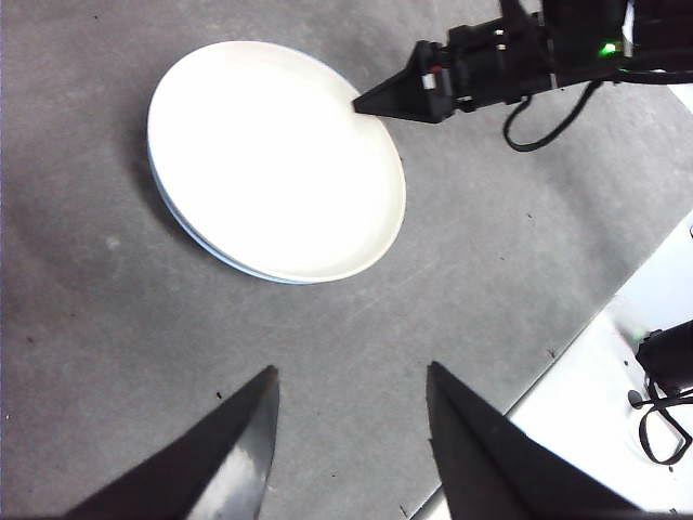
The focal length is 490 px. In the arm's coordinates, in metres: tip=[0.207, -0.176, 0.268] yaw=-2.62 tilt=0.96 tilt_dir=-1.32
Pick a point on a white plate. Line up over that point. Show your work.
White plate: at (283, 179)
Going straight down, the gripper lands at: (225, 496)
Error right in the picture ≈ 0.010 m
Error up in the picture ≈ 0.234 m
Picture right, in the arm's axes = (cos(yaw), sin(yaw)) = (cos(-2.62), sin(-2.62)) = (-0.867, -0.498)
Picture up, in the arm's axes = (-sin(yaw), cos(yaw)) = (0.498, -0.867)
Move = error right × picture right + error up × picture up = 0.010 × (-0.867, -0.498) + 0.234 × (0.498, -0.867) = (0.108, -0.208) m
New position = tip + move = (0.207, -0.176) + (0.108, -0.208) = (0.315, -0.384) m
Distance to move = √(0.108² + (-0.208)²) = 0.234 m
Lined up to begin with (within 0.02 m)? 0.234 ≥ 0.02, so no
